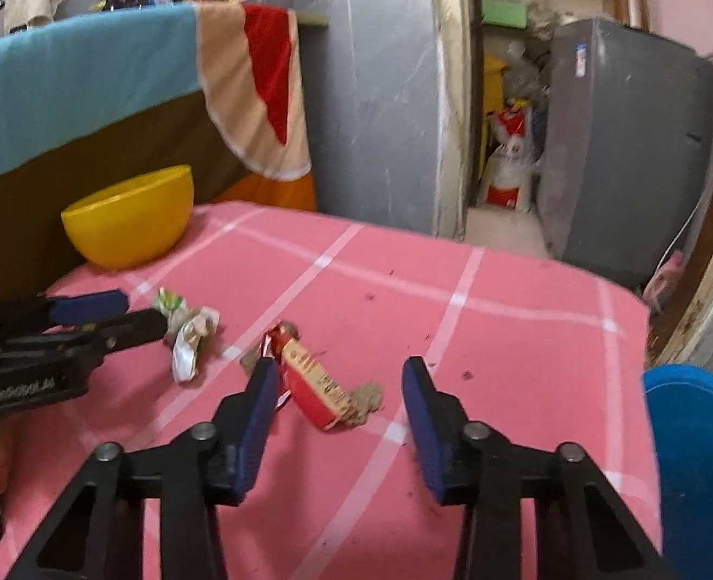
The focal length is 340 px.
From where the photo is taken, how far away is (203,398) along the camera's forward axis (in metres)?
0.16

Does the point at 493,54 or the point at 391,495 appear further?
the point at 493,54

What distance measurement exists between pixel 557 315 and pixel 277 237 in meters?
0.23

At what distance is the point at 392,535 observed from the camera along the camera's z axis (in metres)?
0.10

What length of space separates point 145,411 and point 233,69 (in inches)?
15.83

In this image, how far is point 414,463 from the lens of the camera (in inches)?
5.15

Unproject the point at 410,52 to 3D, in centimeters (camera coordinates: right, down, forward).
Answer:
(10.2, -41.7, 47.6)

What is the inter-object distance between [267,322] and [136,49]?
0.983 feet

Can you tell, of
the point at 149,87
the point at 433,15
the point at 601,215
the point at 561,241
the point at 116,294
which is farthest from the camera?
the point at 561,241

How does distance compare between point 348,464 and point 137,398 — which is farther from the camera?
point 137,398

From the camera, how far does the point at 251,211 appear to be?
326 millimetres

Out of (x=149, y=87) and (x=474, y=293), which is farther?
(x=149, y=87)

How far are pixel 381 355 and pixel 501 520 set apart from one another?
13.7 cm

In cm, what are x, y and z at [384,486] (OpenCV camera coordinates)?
(1.3, 8.2, 12.3)

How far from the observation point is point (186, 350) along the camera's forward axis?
16.3 centimetres

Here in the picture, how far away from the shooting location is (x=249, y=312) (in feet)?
0.71

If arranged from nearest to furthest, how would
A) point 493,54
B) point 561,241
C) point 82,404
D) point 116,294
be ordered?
point 82,404 < point 116,294 < point 561,241 < point 493,54

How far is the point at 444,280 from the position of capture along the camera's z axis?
0.23 meters

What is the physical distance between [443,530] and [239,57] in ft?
1.62

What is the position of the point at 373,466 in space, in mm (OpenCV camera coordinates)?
(8, 77, 131)

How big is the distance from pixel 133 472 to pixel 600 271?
1.24 meters

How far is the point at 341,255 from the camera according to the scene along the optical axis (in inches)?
10.35

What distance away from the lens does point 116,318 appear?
13.3 centimetres
